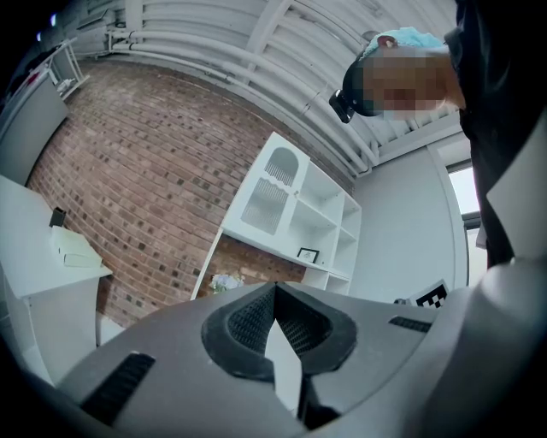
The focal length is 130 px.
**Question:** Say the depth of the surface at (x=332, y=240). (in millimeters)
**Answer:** It's roughly 835 millimeters from the lens.

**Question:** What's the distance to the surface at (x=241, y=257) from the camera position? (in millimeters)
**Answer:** It's roughly 820 millimeters from the lens.

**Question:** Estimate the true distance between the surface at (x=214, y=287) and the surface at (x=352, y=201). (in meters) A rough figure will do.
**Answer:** About 1.17 meters, straight-line.

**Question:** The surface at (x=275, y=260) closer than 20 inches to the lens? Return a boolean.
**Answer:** False

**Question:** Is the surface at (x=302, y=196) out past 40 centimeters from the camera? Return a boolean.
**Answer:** True

